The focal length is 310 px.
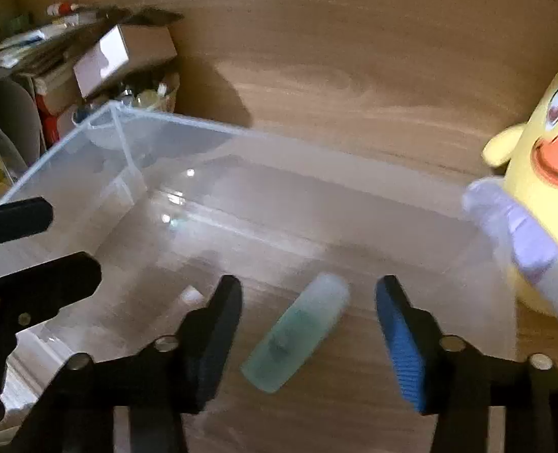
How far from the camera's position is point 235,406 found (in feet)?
0.465

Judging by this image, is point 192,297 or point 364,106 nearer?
point 192,297

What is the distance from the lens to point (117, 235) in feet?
0.701

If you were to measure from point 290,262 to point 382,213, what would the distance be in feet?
0.217

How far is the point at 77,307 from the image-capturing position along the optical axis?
175 mm

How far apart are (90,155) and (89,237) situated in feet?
0.191

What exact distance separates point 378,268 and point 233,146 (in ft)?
0.380

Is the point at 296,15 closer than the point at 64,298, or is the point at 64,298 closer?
the point at 64,298

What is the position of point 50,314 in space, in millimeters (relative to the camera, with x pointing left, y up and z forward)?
(81, -32, 85)

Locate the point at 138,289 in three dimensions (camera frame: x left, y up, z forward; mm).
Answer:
(91, -42, 186)

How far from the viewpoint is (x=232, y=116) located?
29.5 cm

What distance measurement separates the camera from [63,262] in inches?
3.65

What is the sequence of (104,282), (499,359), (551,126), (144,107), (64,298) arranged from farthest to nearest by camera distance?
(144,107) > (104,282) > (551,126) > (64,298) > (499,359)

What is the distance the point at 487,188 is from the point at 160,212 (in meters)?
0.222

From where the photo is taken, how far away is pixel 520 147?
15.7 centimetres

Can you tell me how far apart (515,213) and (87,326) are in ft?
0.840

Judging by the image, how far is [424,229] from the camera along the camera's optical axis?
164mm

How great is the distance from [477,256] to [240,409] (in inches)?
5.85

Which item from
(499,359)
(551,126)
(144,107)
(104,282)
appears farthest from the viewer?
(144,107)

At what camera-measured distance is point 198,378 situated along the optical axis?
71mm

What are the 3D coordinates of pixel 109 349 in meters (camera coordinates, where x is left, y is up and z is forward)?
(0.103, -0.075, 0.159)

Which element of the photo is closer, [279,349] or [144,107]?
[279,349]

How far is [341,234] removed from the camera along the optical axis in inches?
7.58
